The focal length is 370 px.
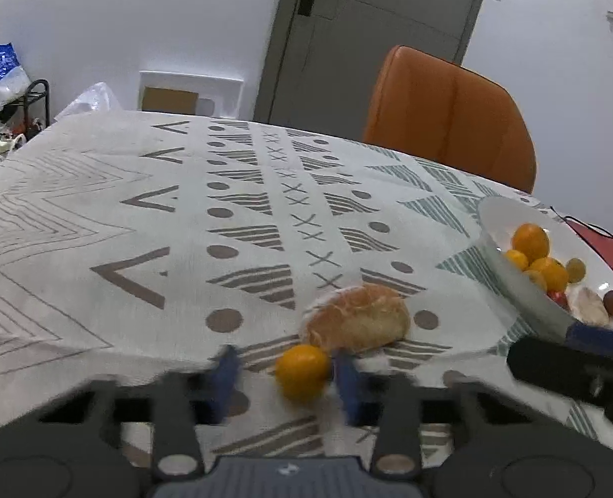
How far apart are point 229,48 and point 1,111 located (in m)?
1.083

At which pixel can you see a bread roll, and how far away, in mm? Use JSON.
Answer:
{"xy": [359, 319], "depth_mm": 190}

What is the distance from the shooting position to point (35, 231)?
0.627 feet

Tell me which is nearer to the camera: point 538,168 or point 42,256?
point 42,256

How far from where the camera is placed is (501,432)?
63mm

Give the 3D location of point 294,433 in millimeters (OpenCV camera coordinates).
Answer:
(-4, 77, 142)

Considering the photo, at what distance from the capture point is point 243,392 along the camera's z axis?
0.153 metres

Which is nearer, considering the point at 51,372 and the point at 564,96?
the point at 51,372

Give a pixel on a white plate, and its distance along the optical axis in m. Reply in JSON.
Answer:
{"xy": [492, 219], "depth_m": 0.322}

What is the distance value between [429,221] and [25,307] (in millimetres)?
315

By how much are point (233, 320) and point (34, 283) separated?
0.364 ft

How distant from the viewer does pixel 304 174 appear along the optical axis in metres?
0.339

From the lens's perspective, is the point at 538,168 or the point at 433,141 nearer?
the point at 433,141

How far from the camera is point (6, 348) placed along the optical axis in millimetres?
125

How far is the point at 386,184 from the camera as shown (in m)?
0.374

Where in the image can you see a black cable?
(612,239)

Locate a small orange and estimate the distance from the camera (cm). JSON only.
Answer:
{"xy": [303, 371], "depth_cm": 15.0}

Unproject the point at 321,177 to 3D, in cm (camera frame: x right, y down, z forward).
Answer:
(1.4, -6.6, 33.9)

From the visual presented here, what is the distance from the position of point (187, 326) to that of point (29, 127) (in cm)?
172.8

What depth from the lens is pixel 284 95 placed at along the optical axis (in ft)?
5.065

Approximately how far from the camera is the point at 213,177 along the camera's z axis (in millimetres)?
298
